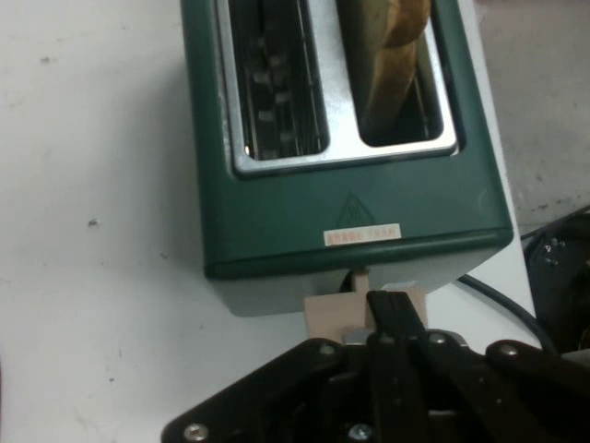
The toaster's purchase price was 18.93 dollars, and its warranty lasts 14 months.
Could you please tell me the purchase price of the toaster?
18.93 dollars.

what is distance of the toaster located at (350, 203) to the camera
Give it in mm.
239 mm

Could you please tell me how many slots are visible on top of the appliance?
Two slots.

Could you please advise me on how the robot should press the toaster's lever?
Push it straight down, gently.

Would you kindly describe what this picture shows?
A black robotic gripper is positioned at the front of a green toaster with bread in one of its slots, on a white surface.

